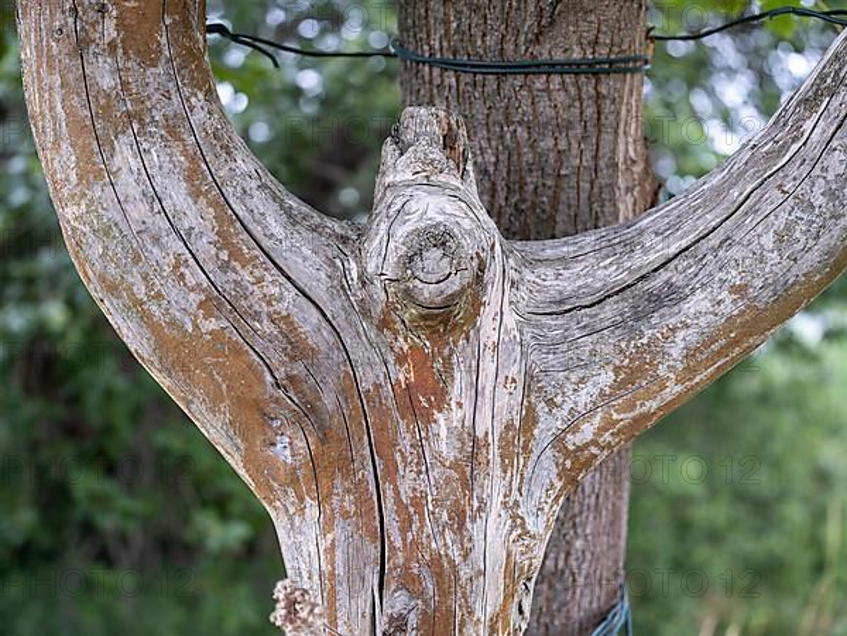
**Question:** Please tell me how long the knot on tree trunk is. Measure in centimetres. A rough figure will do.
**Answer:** 13

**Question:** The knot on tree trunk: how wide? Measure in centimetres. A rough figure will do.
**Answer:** 7

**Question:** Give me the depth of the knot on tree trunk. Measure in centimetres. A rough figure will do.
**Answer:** 91

